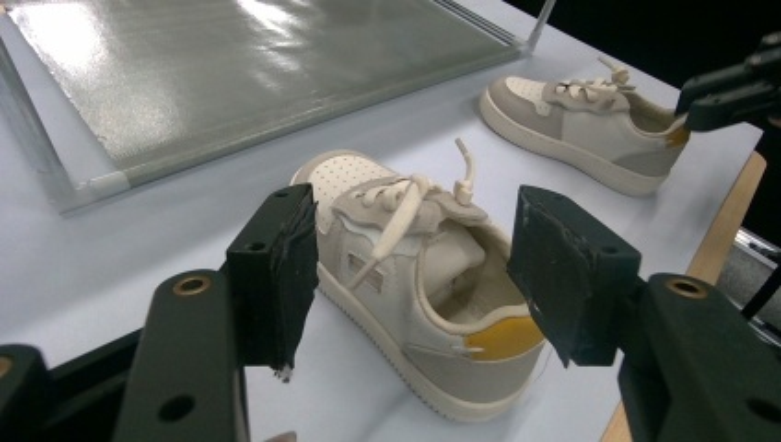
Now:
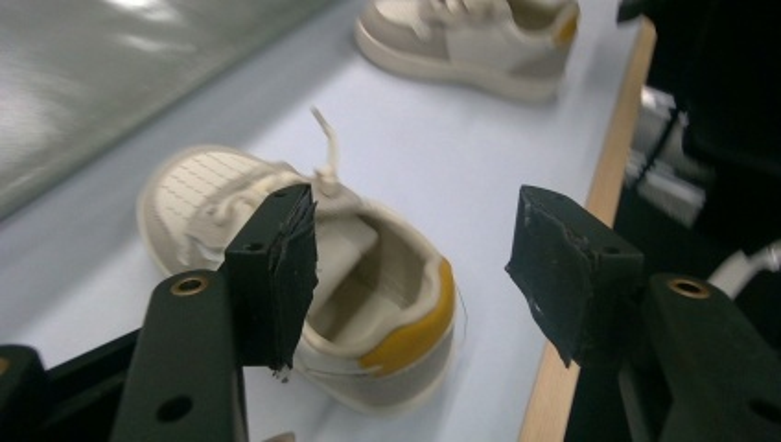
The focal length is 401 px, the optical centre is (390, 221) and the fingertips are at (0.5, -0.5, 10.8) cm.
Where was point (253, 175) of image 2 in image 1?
[395, 179]
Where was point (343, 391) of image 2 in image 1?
[432, 374]
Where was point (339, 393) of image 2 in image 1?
[426, 377]
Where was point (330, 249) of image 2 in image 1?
[446, 253]
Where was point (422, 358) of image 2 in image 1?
[516, 357]
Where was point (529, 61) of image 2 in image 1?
[637, 156]
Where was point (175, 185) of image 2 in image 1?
[326, 172]
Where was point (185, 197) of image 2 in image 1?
[333, 183]
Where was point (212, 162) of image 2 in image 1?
[357, 164]
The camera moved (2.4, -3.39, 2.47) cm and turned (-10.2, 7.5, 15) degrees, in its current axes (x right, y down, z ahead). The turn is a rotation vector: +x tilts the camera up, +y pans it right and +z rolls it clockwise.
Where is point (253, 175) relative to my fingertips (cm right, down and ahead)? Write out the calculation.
Same point in image 1: (395, 179)
Lens distortion: small
Corrected for the turn = (395, 179) rotated by (10.2, -7.5, -15) degrees = (321, 112)
Parallax in x = 321 - 253 = 68 px
Pixels from centre = 321 - 390 = -69 px
Depth = (focal length * move right - pixels from centre * move ahead) / parallax = (401 * 2.4 - (-69) * 2.47) / 68 = (962.4 - (-170.43)) / 68 = 1132.83 / 68 = 16.7 cm
Right of the camera = (x - centre x) * depth / focal length = (253 - 390) * 16.7 / 401 = -5.7 cm
Down from the camera = (y - centre y) * depth / focal length = (175 - 221) * 16.7 / 401 = -1.9 cm
Offset = (right, down, depth) - fingertips = (-5.7, -1.9, 16.7) - (0.5, -0.5, 10.8) = (-6.2, -1.4, 5.9) cm
Is that point where the fingertips would close? no
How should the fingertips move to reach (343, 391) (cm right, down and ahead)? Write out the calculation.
Same point in image 1: (432, 374)
Lens distortion: small
Corrected for the turn = (432, 374) rotated by (10.2, -7.5, -15) degrees = (406, 288)
Parallax in y = 288 - 391 = -103 px
Pixels from centre = 288 - 221 = 67 px
Depth = (focal length * move down - pixels from centre * move ahead) / parallax = (401 * (-3.39) - 67 * 2.47) / (-103) = (-1359.39 - 165.49) / (-103) = -1524.88 / (-103) = 14.8 cm
Right of the camera = (x - centre x) * depth / focal length = (343 - 390) * 14.8 / 401 = -1.7 cm
Down from the camera = (y - centre y) * depth / focal length = (391 - 221) * 14.8 / 401 = 6.3 cm
Offset = (right, down, depth) - fingertips = (-1.7, 6.3, 14.8) - (0.5, -0.5, 10.8) = (-2.2, 6.8, 4.0) cm
Is that point where the fingertips would close? no
